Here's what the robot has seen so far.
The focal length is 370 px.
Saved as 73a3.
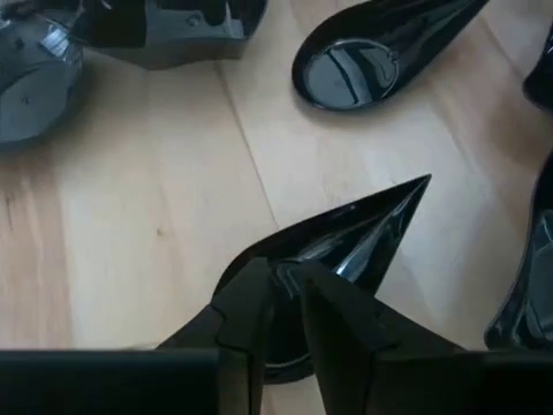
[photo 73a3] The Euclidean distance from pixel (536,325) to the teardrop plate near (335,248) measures 6 centimetres.
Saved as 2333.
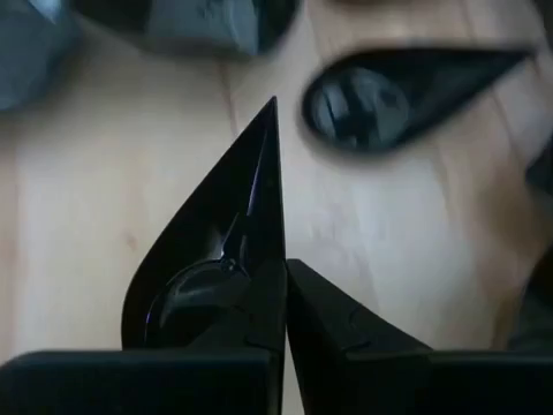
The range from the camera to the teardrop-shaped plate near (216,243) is 12 centimetres.
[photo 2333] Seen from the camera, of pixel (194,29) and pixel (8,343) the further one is pixel (194,29).
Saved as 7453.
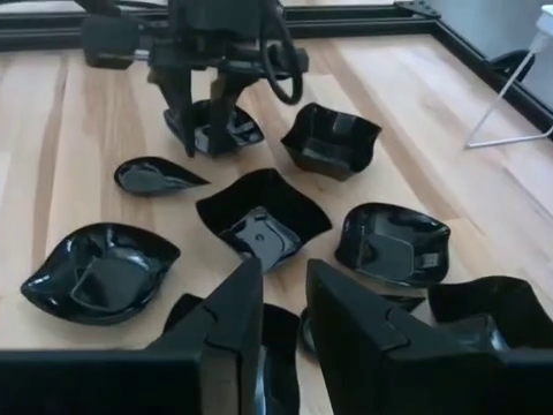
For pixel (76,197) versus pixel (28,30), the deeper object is pixel (28,30).
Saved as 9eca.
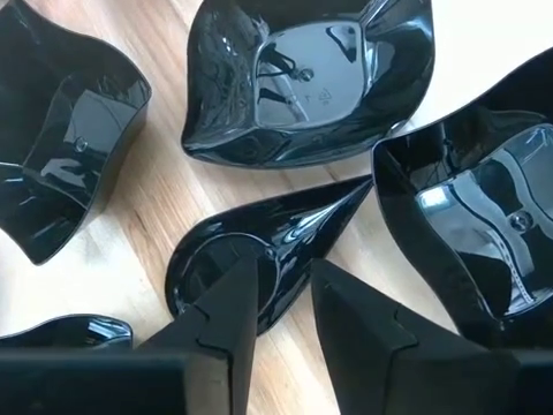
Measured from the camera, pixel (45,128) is 18 centimetres away.
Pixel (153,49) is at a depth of 17 centimetres.
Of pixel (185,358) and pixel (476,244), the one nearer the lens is pixel (185,358).
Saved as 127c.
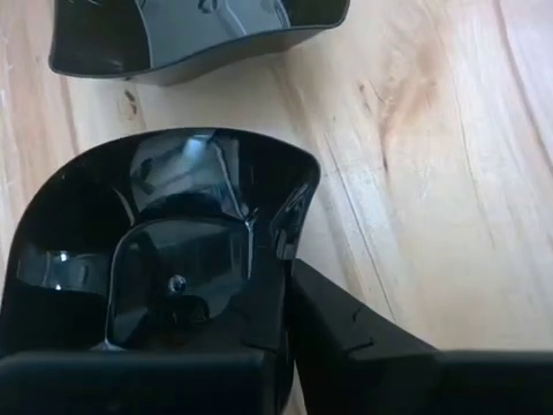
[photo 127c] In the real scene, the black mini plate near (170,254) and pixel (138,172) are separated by 3 centimetres, point to point.
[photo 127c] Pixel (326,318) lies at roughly 7 centimetres from the camera.
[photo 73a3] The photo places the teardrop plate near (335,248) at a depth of 13 centimetres.
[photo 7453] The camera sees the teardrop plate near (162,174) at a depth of 36 centimetres.
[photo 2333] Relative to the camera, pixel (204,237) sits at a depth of 12 centimetres.
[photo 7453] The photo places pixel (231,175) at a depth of 37 centimetres.
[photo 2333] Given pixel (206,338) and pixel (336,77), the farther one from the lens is pixel (336,77).
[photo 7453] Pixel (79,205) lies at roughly 33 centimetres from the camera.
